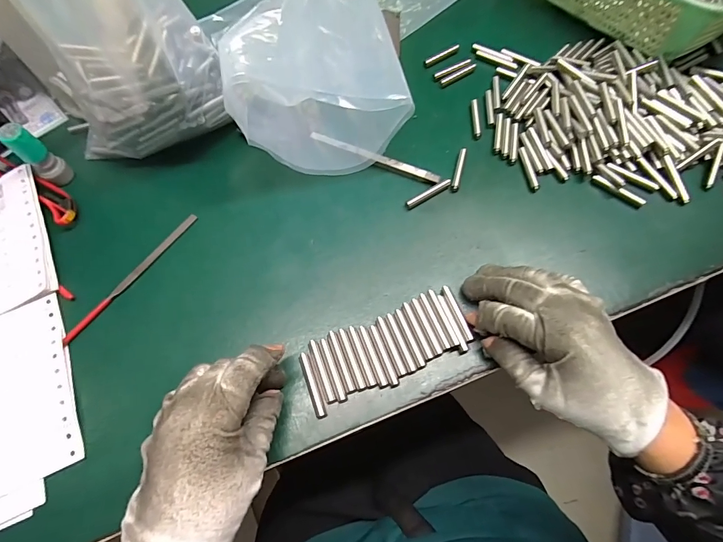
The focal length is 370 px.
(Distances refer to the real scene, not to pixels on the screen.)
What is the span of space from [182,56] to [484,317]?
329 mm

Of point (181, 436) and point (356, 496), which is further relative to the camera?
point (356, 496)

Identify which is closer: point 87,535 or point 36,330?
point 87,535

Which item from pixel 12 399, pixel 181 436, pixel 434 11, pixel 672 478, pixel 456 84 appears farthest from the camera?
pixel 434 11

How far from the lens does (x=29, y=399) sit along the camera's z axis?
27.3 centimetres

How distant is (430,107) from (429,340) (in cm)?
25.5

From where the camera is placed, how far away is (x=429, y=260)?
0.321 m

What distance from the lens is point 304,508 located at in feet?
1.478

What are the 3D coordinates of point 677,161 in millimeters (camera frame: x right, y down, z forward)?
(303, -105, 356)

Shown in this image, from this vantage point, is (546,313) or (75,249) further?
(75,249)

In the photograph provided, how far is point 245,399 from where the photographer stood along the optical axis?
0.219 metres

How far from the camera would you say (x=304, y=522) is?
42.3 cm

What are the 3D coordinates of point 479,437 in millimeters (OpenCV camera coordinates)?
(156, 221, 492)

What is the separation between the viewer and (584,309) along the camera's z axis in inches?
9.74

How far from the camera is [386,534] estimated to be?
352mm

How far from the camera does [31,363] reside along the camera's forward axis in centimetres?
28.5

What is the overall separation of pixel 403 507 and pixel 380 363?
7.84 inches

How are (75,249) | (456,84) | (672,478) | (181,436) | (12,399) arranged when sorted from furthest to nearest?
(456,84) > (75,249) > (12,399) > (672,478) > (181,436)

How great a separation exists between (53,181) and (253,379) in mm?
300

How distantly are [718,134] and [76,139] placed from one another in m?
0.649

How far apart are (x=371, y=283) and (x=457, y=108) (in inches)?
8.71

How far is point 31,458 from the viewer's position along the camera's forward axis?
10.23 inches

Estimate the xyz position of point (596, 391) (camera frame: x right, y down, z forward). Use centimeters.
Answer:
(14.3, 7.3, 22.6)
